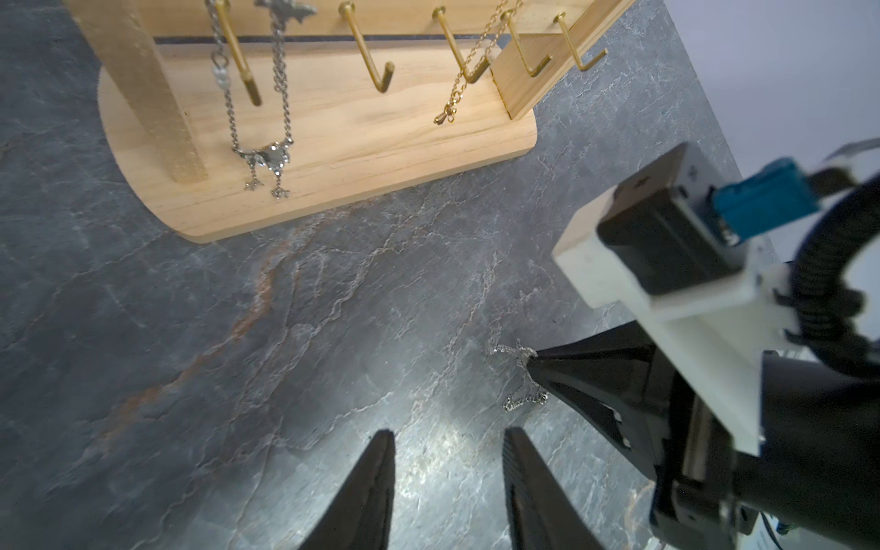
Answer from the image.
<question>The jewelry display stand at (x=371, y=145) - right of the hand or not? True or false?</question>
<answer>false</answer>
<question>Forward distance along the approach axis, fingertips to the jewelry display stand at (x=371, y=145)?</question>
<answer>133 millimetres</answer>
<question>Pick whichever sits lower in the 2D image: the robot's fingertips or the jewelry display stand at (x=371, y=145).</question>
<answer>the robot's fingertips</answer>
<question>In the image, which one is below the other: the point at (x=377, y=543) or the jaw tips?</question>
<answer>the point at (x=377, y=543)</answer>
